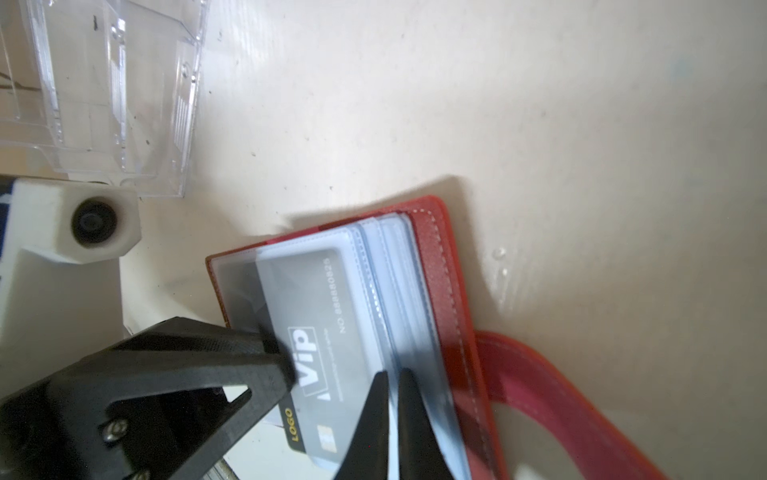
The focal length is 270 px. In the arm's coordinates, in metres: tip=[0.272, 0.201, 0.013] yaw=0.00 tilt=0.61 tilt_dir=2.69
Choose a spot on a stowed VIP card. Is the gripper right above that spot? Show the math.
Stowed VIP card: at (305, 282)
Spot straight below the gripper: (401, 375)
Offset right in the picture ~ -0.040 m
Offset up in the picture ~ 0.029 m
Picture right, in the arm's axes = (cos(yaw), sin(yaw)) = (cos(0.00), sin(0.00)) = (1.000, 0.000)
Picture up, in the arm's axes = (-sin(yaw), cos(yaw)) = (0.000, 1.000)
Move = offset right * picture right + offset up * picture up = -0.040 * (1.000, 0.000) + 0.029 * (0.000, 1.000) = (-0.040, 0.029) m
New position = tip + move = (0.272, 0.201) + (-0.040, 0.029) = (0.232, 0.230) m
Length of the move = sqrt((-0.040)**2 + 0.029**2) = 0.049 m
Lined up (within 0.02 m)? 0.049 >= 0.02, so no
